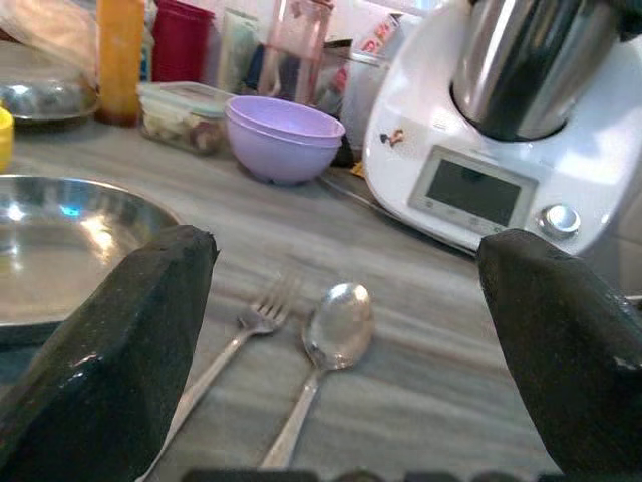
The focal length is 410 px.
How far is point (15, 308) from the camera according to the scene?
191mm

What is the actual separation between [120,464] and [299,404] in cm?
13.7

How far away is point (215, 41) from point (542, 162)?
56.5cm

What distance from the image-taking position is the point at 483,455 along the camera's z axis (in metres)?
0.19

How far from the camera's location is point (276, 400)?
18.8 centimetres

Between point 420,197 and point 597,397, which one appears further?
point 420,197

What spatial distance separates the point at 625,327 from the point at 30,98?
496 mm

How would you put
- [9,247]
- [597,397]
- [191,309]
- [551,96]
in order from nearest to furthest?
1. [597,397]
2. [191,309]
3. [9,247]
4. [551,96]

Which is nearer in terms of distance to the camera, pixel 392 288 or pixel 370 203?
pixel 392 288

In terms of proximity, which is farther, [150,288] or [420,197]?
[420,197]

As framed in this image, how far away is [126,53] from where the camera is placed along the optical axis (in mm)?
480

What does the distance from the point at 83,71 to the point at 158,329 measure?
1.786ft

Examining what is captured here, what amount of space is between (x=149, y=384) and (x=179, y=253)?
25 mm

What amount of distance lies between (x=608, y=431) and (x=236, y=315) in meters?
0.20

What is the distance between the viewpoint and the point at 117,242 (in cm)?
25.2

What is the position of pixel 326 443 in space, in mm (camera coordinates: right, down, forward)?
(2, 90, 174)

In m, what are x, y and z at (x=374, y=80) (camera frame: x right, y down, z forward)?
(0.082, -0.236, 0.624)

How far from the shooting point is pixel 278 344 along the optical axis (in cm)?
22.4

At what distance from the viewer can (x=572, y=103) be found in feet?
1.47

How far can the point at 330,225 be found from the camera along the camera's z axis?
0.41m

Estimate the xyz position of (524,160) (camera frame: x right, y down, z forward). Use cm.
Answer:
(22.1, -8.1, 44.2)

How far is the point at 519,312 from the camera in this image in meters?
0.08

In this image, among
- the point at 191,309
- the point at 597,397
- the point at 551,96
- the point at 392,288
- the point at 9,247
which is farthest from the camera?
the point at 551,96
